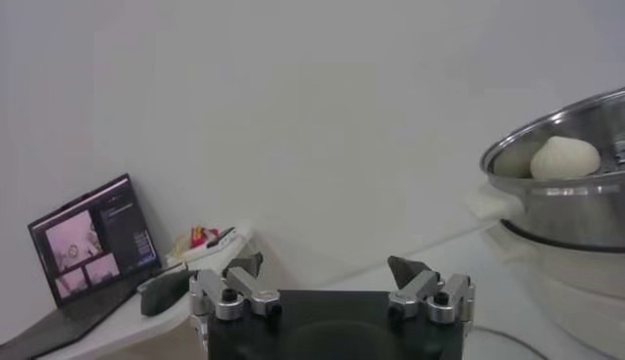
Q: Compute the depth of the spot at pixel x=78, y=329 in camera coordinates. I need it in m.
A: around 0.601 meters
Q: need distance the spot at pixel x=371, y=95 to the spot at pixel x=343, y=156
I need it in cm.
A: around 14.1 centimeters
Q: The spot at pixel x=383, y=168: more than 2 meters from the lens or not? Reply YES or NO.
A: NO
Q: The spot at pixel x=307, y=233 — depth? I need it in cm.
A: around 75.9 centimeters
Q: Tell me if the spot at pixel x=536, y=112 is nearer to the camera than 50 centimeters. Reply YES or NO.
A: NO
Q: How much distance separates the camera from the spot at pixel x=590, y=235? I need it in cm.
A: around 29.2 centimeters
